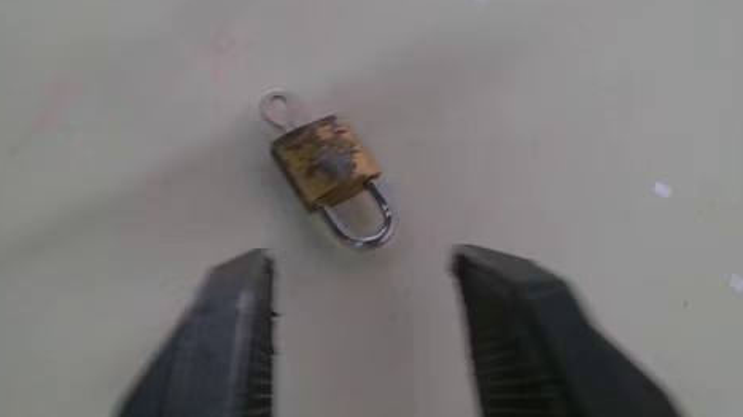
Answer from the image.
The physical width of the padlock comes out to 2.1 centimetres.
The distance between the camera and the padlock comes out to 16.3 centimetres.
